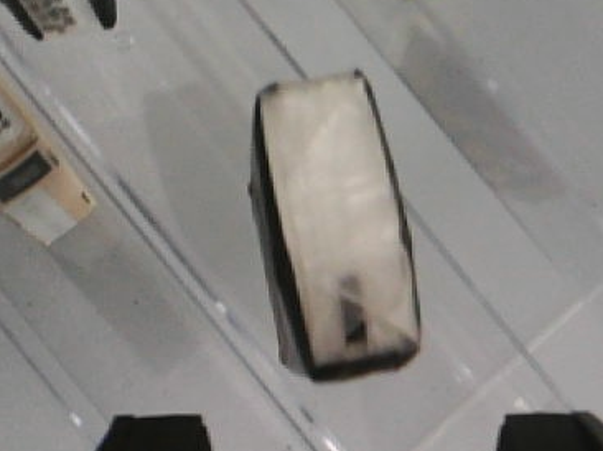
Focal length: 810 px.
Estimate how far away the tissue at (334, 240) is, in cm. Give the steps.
Real size ~ 5.7 cm
Endpoints: (306, 81), (359, 376)
Apparent size = sqrt((359 - 306)**2 + (376 - 81)**2) = 300 px
Depth = focal length * real size / apparent size = 810 * 5.7 / 300 = 15.4 cm
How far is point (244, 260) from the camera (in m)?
0.30
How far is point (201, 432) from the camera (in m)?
0.11
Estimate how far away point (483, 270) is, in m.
0.31
